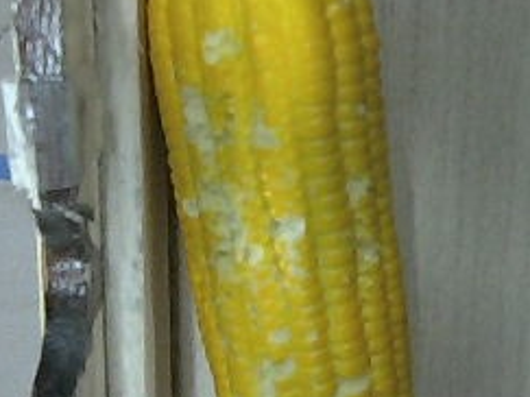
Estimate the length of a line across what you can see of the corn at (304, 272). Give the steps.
Physical size: about 4.5 cm
Edges: (193, 288), (398, 259)
Size in the image = sqrt((398 - 193)^2 + (288 - 259)^2) = 207 px
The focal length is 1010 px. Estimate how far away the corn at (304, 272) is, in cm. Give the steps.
Depth = focal length * physical size / size in the image = 1010 * 4.5 / 207 = 22.0 cm
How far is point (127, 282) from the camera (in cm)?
22.2
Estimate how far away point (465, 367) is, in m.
0.272
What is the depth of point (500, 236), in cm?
26.4
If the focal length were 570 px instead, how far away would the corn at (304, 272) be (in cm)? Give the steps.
Depth = focal length * physical size / size in the image = 570 * 4.5 / 207 = 12.4 cm
